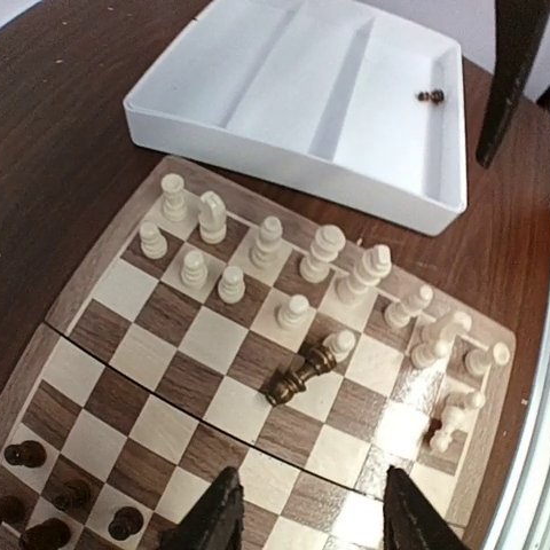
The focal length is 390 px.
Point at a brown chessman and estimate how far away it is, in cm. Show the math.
Location: (319, 361)
Opposite edges: (267, 399), (330, 352)
Size in pixels = sqrt((330 - 267)**2 + (399 - 352)**2) = 79 px
True size ~ 4.2 cm
Depth = focal length * true size / size in pixels = 390 * 4.2 / 79 = 20.7 cm
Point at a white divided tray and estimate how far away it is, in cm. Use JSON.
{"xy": [285, 92], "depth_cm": 32.5}
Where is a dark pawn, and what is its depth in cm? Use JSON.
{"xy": [128, 521], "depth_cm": 15.3}
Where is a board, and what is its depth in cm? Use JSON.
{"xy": [143, 394], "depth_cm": 19.1}
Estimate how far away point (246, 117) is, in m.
0.303
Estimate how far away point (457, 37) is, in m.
0.468
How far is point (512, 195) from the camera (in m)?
0.349
